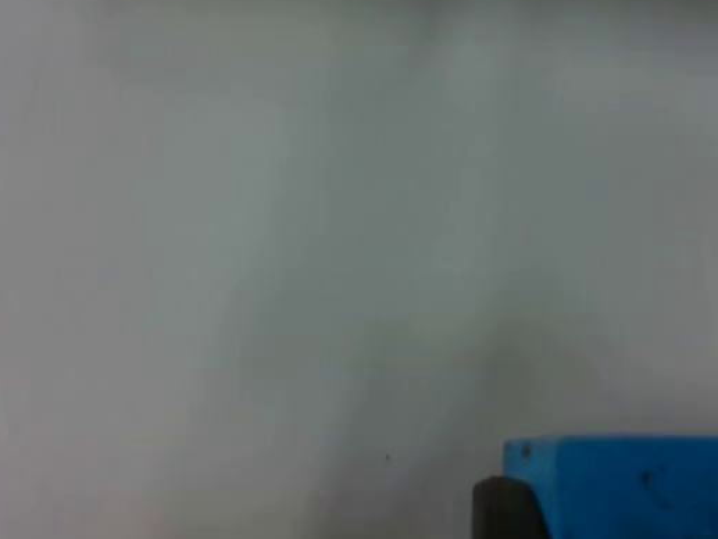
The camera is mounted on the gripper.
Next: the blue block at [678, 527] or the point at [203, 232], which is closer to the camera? blue block at [678, 527]
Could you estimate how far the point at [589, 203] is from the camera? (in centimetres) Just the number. 18.5
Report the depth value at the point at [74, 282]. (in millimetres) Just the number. 187
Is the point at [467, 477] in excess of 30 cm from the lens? no
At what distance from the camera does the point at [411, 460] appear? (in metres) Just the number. 0.165
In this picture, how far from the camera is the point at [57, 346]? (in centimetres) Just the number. 18.1
